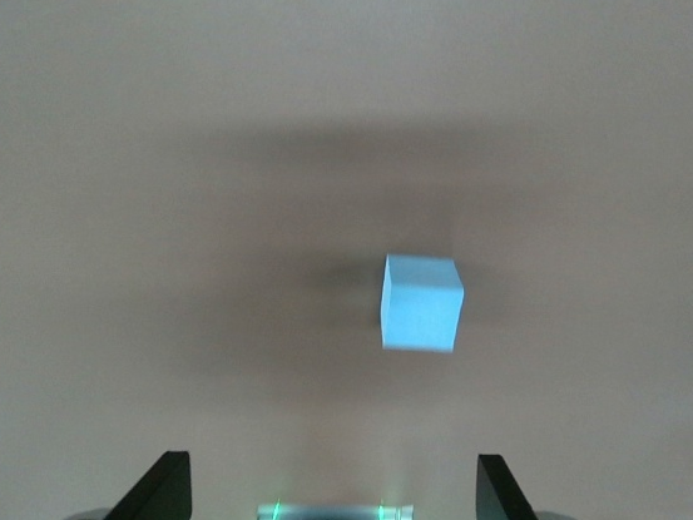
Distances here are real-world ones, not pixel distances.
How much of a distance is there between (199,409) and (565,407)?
1.315ft

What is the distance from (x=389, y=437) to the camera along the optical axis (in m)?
0.542

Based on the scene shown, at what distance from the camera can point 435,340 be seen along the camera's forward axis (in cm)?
41.7

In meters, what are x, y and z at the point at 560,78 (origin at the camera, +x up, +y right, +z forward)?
(0.138, 0.162, 0.365)

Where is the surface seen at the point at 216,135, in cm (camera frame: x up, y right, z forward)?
(9.8, -10.3, 39.2)

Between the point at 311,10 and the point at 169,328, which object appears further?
the point at 169,328

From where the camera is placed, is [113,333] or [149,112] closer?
[149,112]

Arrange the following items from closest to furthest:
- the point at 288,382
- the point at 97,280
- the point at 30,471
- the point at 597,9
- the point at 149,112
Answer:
the point at 597,9 < the point at 149,112 < the point at 97,280 < the point at 288,382 < the point at 30,471

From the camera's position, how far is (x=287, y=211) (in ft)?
1.379

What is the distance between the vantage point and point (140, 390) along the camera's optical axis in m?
0.516

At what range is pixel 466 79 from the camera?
0.368 meters

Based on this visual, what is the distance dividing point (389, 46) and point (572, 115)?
0.502ft

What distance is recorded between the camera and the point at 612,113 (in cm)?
37.6

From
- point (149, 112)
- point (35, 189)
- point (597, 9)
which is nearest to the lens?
point (597, 9)

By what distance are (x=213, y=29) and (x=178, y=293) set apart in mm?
231

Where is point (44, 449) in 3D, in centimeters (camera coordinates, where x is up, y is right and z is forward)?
(-21.8, -34.8, 56.0)

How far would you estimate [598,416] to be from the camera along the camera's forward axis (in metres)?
0.522

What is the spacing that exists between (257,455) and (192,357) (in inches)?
6.01

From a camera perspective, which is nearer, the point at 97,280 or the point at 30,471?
the point at 97,280

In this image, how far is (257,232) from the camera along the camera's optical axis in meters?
0.430

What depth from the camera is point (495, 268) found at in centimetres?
44.2

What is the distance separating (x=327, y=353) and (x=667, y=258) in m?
0.333

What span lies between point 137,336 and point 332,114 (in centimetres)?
29.1
